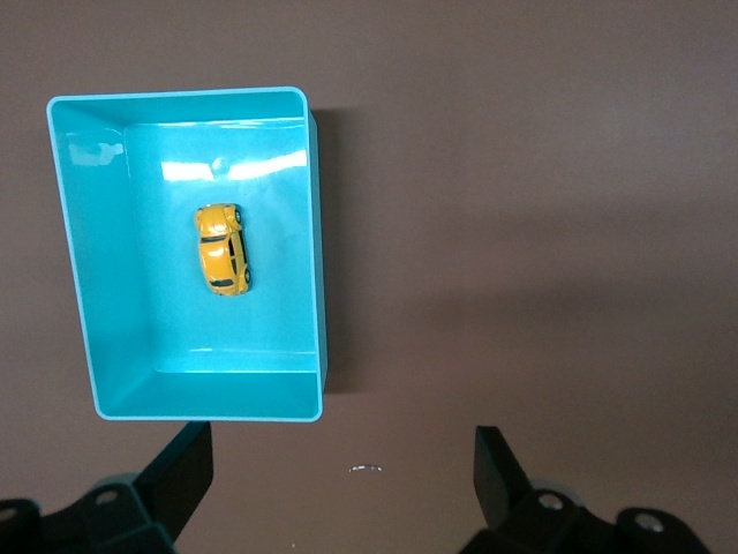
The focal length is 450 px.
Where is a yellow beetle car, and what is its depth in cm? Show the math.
Location: (224, 262)
Edge pixels: (215, 205), (229, 295)
Size in the image = sqrt((229 - 215)**2 + (295 - 205)**2) = 91 px
True size ~ 10.2 cm
Depth = focal length * true size / size in the image = 450 * 10.2 / 91 = 50.4 cm
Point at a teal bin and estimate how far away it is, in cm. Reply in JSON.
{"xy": [178, 351], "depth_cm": 55.4}
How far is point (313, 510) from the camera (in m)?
0.594
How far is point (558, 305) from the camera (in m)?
0.519
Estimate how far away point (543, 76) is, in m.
0.467
